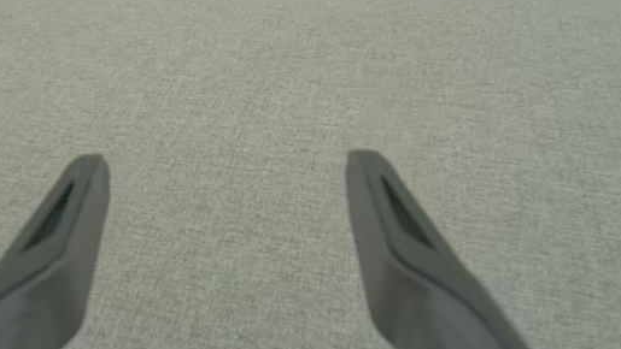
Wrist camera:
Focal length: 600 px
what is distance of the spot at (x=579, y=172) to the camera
Its depth is about 0.262 meters.
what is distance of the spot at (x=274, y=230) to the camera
Its depth is about 0.234 meters.
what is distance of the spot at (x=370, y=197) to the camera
Its depth is about 0.098 meters.
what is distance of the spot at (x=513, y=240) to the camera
Its depth is about 0.235 meters.
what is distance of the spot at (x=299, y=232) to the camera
Its depth is about 0.234 meters.
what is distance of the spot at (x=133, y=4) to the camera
Its depth is about 0.393 meters.
